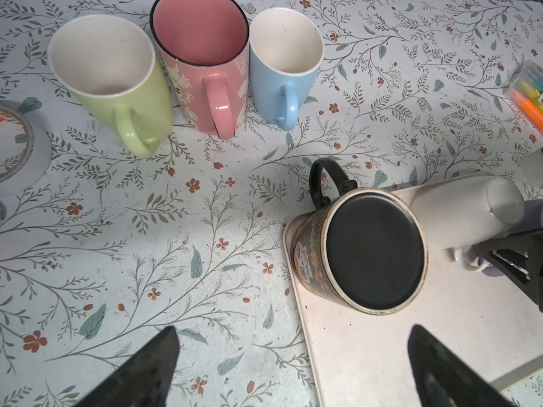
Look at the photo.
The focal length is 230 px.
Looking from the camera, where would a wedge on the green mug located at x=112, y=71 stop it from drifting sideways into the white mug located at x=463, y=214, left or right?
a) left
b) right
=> b) right
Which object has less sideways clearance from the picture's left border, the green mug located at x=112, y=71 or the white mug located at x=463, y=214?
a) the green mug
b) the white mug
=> a) the green mug
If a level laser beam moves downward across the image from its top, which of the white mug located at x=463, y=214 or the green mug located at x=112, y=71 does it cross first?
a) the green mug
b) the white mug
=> a) the green mug
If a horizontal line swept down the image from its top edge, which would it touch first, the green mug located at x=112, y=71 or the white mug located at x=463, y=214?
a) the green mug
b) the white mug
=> a) the green mug
